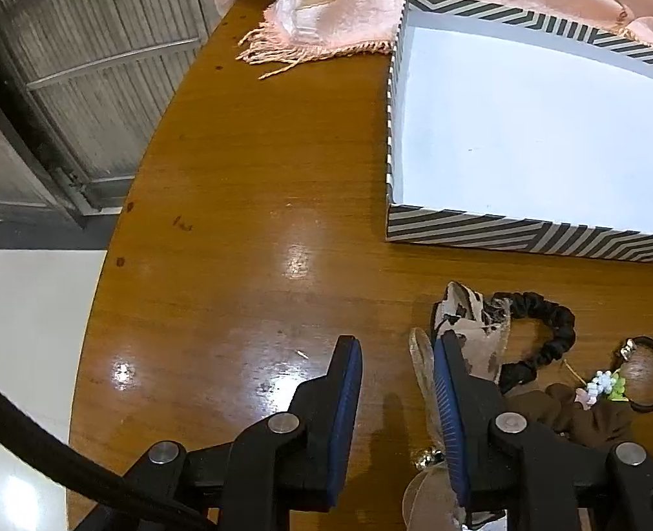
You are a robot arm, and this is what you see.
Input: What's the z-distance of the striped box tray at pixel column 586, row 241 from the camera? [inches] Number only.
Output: 7.1
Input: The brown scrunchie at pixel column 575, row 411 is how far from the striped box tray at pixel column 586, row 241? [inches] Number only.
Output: 3.8
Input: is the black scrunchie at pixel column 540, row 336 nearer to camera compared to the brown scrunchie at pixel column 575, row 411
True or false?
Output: False
